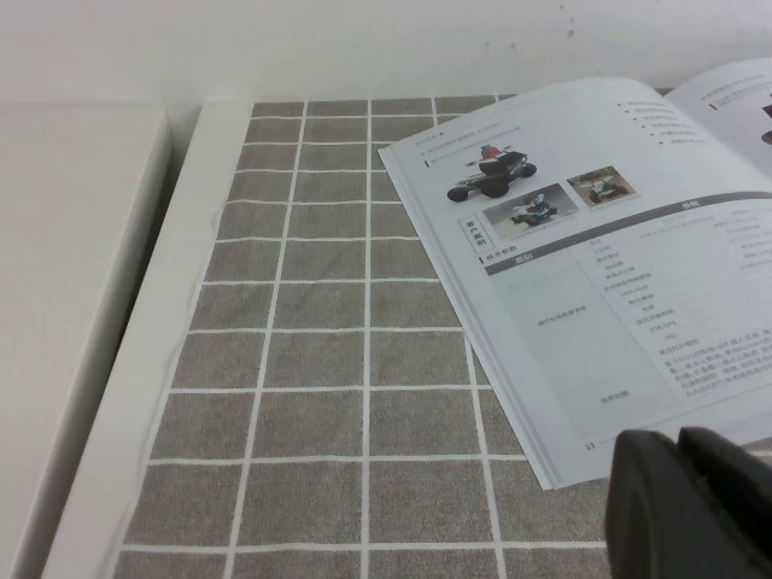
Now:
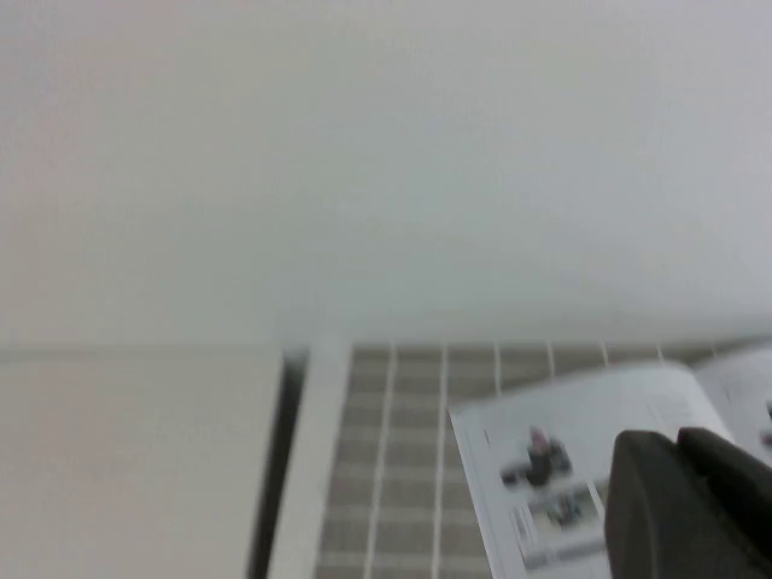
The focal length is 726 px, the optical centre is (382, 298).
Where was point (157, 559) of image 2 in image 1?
out of view
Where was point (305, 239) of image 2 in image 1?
out of view
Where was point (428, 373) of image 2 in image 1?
[351, 122]
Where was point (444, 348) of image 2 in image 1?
[368, 99]
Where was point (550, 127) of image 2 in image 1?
out of view
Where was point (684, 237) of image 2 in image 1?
out of view
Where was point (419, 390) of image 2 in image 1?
[339, 136]
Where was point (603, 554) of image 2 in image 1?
[588, 240]
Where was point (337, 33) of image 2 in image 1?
out of view
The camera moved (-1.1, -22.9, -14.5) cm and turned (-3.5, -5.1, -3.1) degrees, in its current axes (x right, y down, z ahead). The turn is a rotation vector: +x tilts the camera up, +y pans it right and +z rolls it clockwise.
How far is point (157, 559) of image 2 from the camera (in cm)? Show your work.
Match in image 1: out of view, so can't triangulate
Depth ≈ 55.1 cm
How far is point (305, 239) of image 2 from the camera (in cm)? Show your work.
Match in image 1: out of view, so can't triangulate
Depth ≈ 60.3 cm
